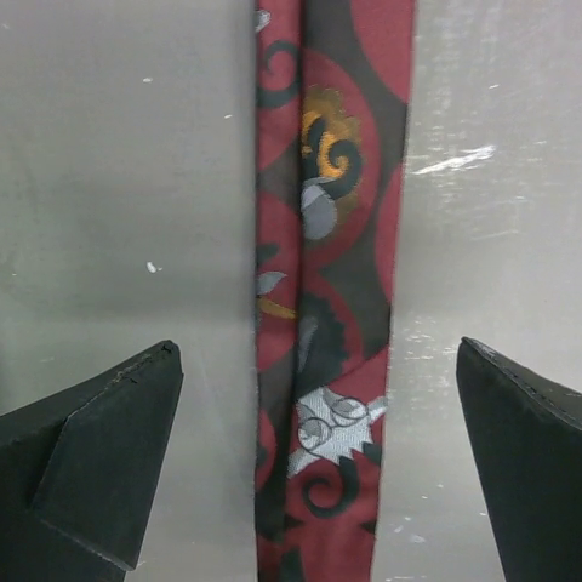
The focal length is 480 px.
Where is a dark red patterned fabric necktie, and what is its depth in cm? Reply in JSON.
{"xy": [334, 78], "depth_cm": 14.1}
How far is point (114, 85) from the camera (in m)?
0.154
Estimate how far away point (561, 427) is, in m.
0.083
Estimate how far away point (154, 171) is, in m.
0.163
